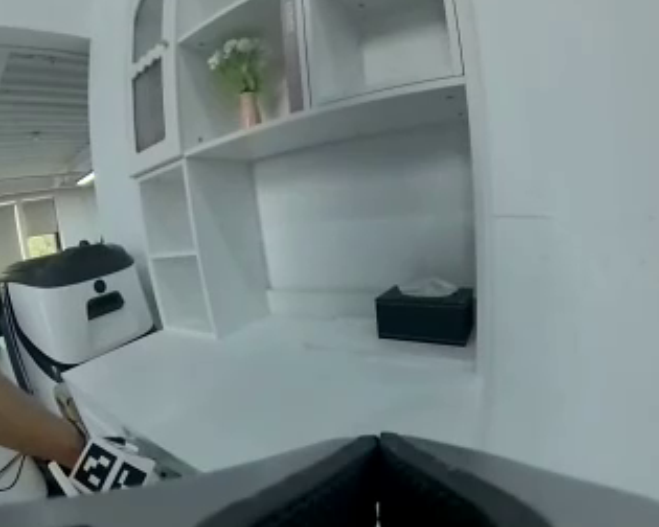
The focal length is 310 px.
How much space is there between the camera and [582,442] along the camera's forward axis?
606mm

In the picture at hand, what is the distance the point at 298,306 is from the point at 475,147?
701mm

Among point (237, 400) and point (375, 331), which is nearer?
point (237, 400)

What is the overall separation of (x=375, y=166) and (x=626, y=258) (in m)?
0.642

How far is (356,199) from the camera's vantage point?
835 millimetres

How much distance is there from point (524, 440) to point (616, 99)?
2.930ft

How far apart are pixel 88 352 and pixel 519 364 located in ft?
4.624

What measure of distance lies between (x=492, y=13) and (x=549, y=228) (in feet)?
1.703

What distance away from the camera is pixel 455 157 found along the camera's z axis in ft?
2.248

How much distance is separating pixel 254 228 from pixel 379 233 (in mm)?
414

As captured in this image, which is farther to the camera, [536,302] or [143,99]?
[143,99]

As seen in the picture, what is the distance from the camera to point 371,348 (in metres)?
0.685

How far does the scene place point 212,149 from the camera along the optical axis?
0.756 metres

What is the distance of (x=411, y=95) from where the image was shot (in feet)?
1.611

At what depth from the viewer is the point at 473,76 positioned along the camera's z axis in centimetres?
43.3

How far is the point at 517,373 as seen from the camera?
0.681 meters

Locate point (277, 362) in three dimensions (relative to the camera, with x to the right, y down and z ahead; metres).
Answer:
(-0.120, 0.219, 0.687)

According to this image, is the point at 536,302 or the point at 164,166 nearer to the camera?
the point at 536,302

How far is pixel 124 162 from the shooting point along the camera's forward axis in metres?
1.368

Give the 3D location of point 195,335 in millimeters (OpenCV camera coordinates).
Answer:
(-406, 211, 920)

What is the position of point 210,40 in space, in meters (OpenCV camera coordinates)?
(-0.329, -0.587, 0.745)
